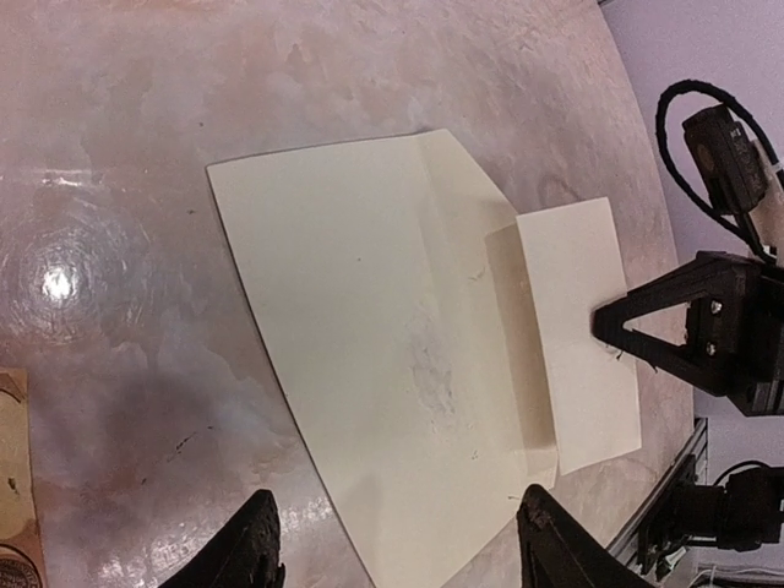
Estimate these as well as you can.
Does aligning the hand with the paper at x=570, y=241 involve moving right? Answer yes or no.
yes
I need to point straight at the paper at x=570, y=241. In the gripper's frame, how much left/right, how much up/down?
right: 8.6cm; up: 2.3cm
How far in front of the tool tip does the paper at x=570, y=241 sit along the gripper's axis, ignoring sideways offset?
12.7cm
